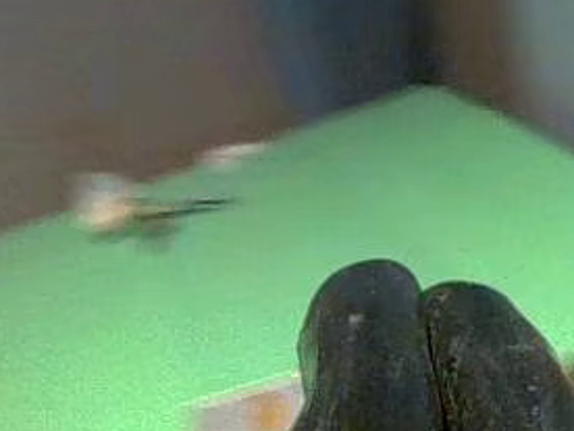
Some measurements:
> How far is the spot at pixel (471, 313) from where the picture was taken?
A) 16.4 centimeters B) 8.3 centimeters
B
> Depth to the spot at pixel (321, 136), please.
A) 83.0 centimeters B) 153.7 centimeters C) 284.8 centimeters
A
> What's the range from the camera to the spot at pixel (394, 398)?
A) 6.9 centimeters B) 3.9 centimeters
A
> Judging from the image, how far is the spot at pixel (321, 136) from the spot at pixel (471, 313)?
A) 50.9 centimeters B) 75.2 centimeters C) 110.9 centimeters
B
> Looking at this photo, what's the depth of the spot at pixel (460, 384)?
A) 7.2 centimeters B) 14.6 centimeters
A
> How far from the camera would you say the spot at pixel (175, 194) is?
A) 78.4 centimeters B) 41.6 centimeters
A
